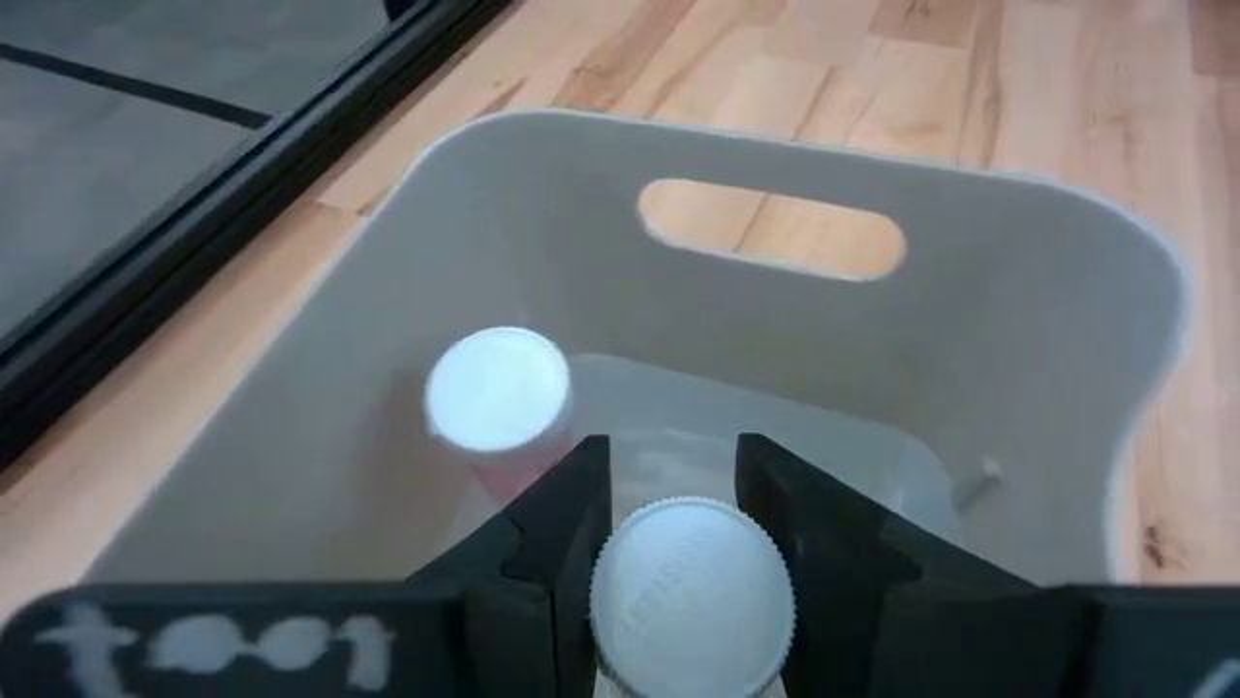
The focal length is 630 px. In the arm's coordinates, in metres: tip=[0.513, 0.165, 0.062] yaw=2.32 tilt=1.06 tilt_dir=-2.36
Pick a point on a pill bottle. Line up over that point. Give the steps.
Pill bottle: pixel (690, 594)
Where the gripper would land: (681, 591)
Offset right in the picture ~ -0.001 m
Offset up in the picture ~ -0.029 m
Picture right, in the arm's axes = (cos(yaw), sin(yaw)) = (cos(2.32), sin(2.32)) = (-0.681, 0.732)
Picture up, in the arm's axes = (-sin(yaw), cos(yaw)) = (-0.732, -0.681)
Move = offset right * picture right + offset up * picture up = -0.001 * (-0.681, 0.732) + (-0.029) * (-0.732, -0.681) = (0.022, 0.019) m
Goal = tip + move = (0.513, 0.165) + (0.022, 0.019) = (0.535, 0.184) m
Length of the move = sqrt(0.022**2 + 0.019**2) = 0.029 m
Already lined up (within 0.02 m)? 0.029 >= 0.02, so no
